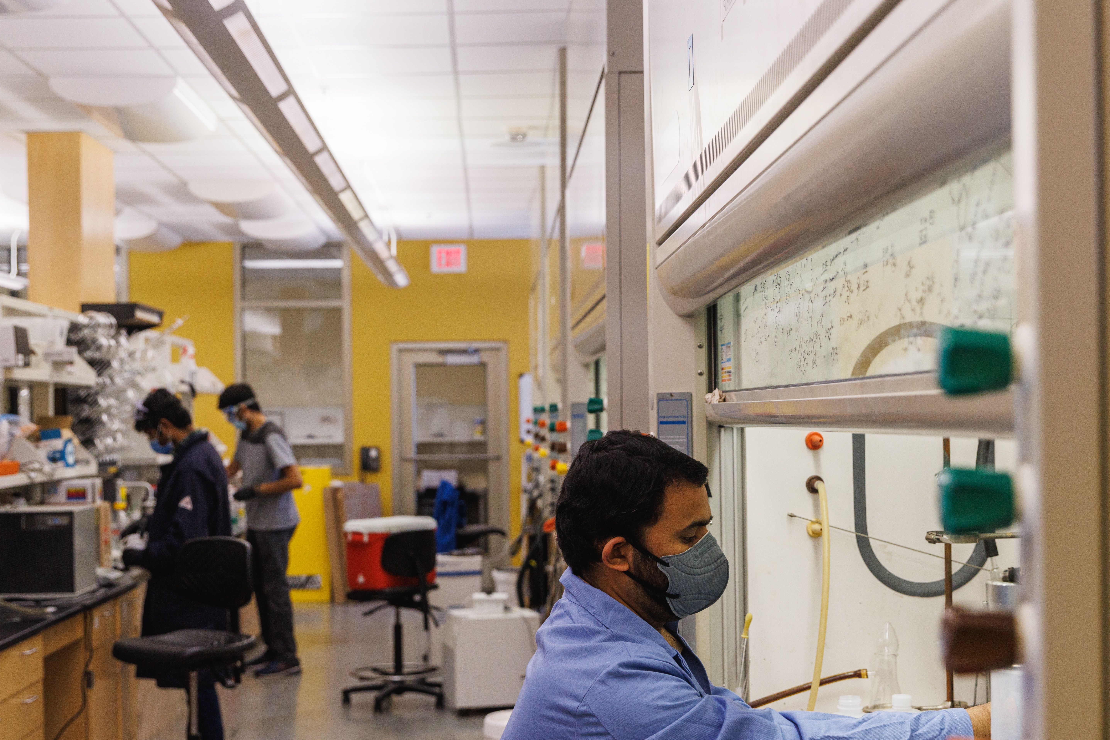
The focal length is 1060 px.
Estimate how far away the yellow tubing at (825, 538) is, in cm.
159.8
